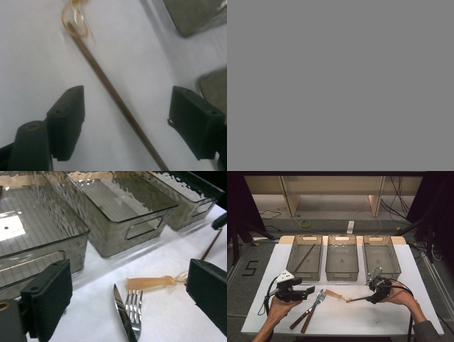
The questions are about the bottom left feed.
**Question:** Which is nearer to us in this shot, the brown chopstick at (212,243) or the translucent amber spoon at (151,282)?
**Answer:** The translucent amber spoon.

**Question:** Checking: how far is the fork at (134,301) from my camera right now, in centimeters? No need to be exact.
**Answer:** Approximately 22 centimeters.

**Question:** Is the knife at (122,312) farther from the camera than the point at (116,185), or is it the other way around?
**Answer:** The point at (116,185).

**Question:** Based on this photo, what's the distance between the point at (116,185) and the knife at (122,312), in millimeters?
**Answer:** Approximately 317 millimeters.

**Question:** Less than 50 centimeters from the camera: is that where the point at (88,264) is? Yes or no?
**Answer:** Yes.

